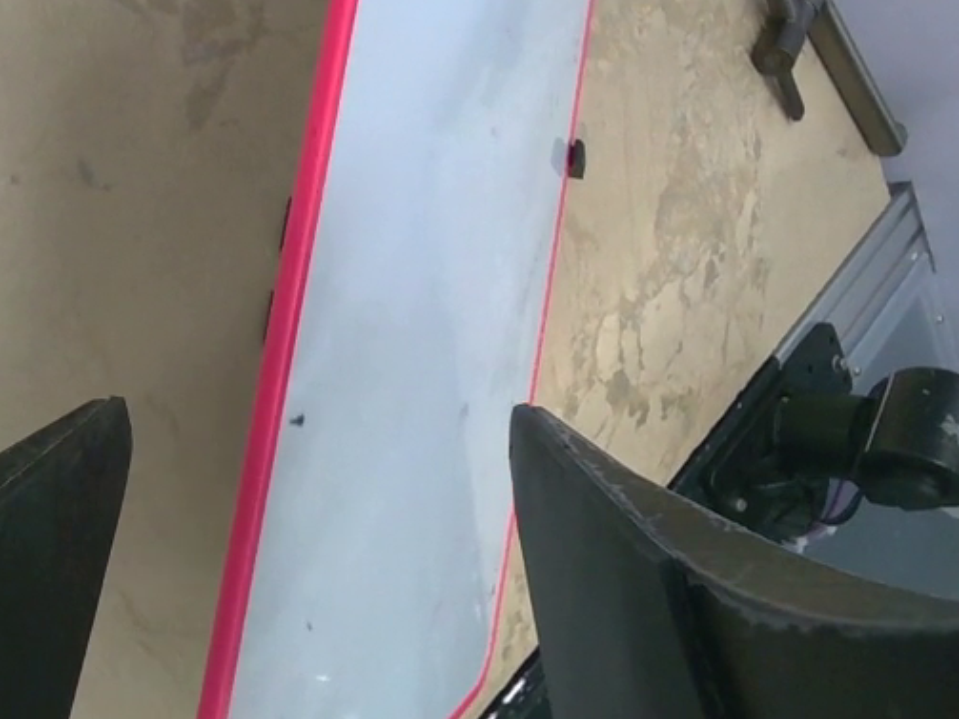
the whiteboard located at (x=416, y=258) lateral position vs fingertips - Right by 2.6 centimetres
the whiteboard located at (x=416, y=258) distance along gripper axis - 9.3 centimetres
